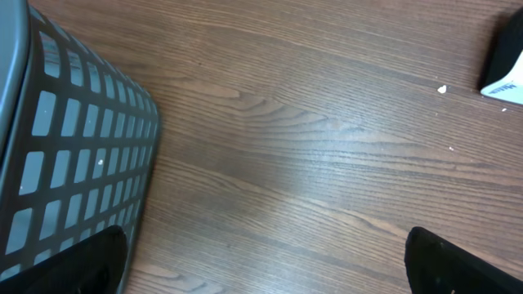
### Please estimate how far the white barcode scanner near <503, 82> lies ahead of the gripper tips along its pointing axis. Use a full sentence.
Only counting the approach direction, the white barcode scanner near <503, 82> is forward of the fingertip plane by 259 millimetres.

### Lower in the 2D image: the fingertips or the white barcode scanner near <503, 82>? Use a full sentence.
The fingertips are lower in the 2D image.

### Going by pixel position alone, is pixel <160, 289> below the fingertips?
Yes.

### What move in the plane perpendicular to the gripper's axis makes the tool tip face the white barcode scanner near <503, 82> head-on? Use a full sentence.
Aiming the tool tip at the white barcode scanner near <503, 82> without moving forward requires 299 millimetres to the right and 2 millimetres up.

